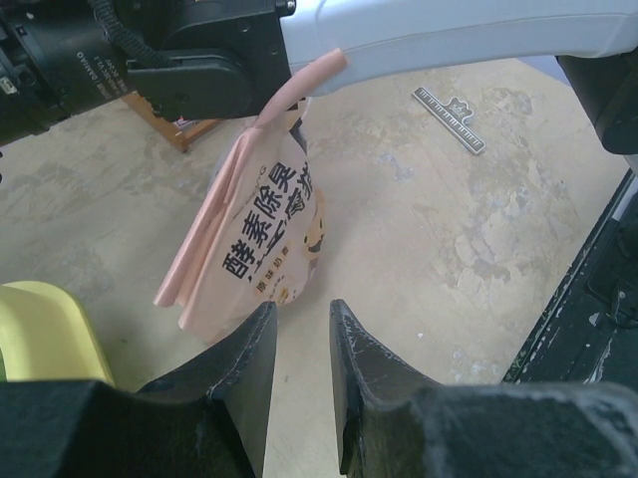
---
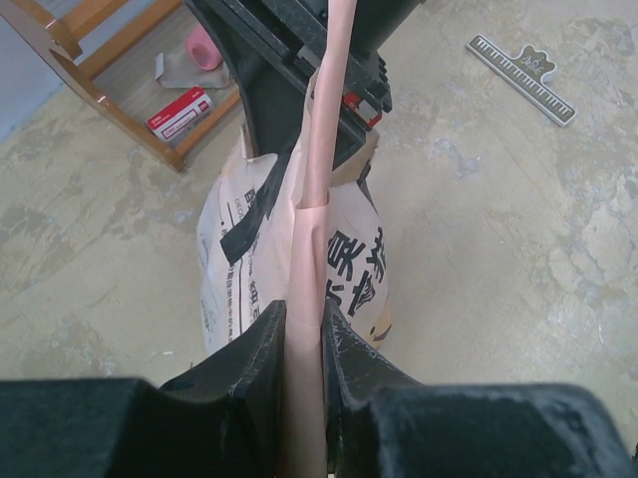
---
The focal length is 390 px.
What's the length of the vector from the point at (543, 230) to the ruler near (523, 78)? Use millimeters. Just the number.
182
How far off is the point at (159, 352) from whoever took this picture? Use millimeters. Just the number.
364
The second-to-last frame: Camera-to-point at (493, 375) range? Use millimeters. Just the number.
426
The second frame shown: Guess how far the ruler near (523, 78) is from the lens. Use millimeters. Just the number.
437
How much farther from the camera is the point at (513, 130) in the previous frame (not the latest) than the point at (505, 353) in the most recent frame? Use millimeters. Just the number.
249
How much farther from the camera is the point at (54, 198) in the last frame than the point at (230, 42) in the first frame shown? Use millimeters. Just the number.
236
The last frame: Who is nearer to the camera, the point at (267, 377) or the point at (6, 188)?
point at (267, 377)
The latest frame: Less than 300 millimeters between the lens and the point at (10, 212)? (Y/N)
N
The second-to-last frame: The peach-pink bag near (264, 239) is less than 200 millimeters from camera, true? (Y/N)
N
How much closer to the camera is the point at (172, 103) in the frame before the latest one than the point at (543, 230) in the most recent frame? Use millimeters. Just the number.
191
